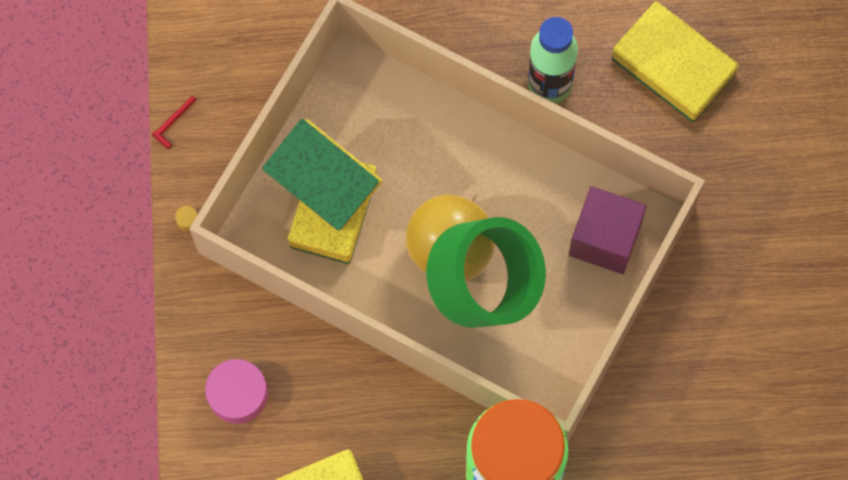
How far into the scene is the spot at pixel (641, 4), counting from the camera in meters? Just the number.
2.02
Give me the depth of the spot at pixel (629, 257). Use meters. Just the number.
1.92
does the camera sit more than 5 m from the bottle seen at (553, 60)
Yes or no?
No
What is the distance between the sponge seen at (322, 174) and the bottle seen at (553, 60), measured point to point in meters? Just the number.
0.23
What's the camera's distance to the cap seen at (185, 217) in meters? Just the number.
1.95
